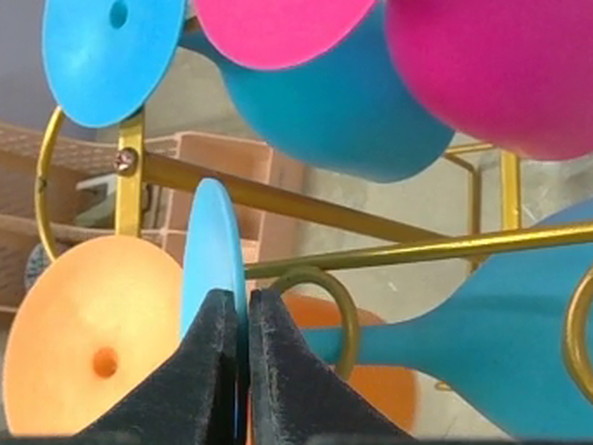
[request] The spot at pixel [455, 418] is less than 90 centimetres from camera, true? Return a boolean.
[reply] True
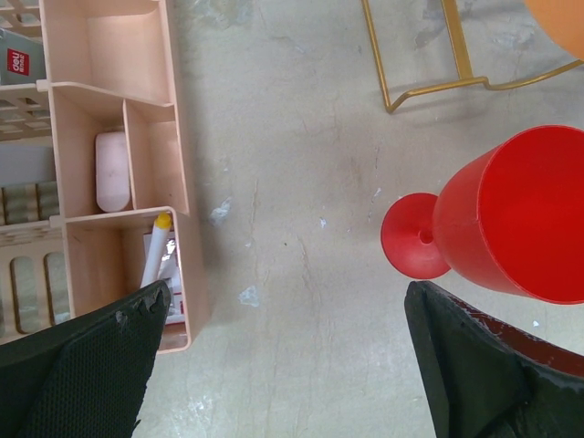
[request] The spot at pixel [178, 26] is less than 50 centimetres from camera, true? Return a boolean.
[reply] True
